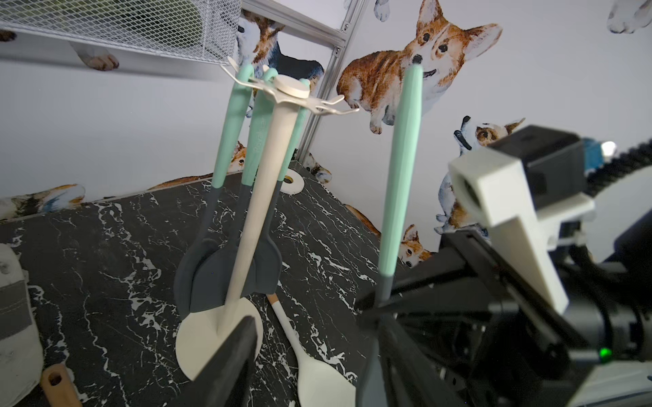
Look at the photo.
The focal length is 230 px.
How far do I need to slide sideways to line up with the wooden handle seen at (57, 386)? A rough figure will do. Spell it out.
left thirty-two centimetres
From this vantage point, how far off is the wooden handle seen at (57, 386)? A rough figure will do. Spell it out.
twenty-seven centimetres
